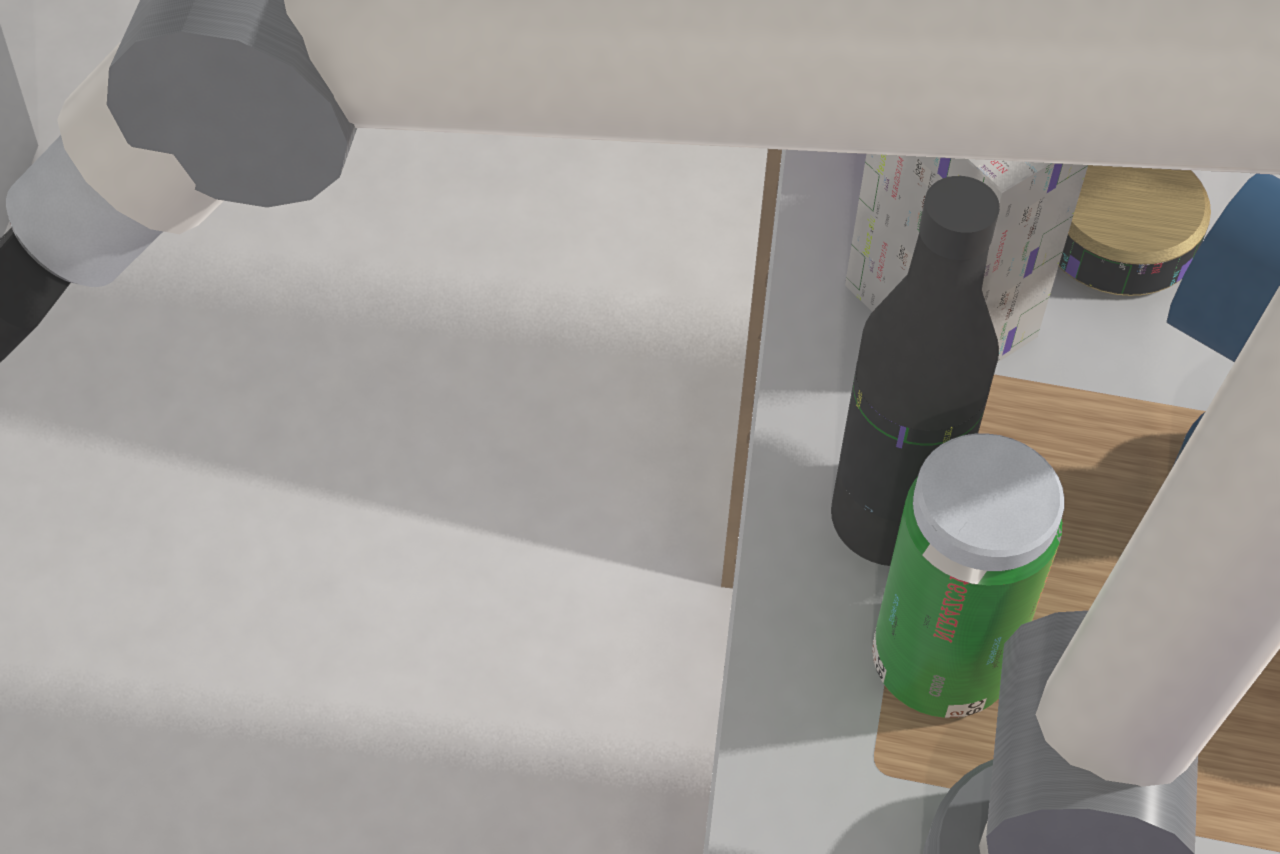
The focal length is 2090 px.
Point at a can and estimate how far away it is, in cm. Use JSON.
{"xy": [1135, 229], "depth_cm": 108.7}
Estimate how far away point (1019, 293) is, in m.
1.03
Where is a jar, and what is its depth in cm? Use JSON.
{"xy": [966, 572], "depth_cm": 85.7}
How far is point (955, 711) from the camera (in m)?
0.95
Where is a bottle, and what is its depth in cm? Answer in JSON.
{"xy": [918, 367], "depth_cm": 88.6}
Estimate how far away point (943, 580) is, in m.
0.86
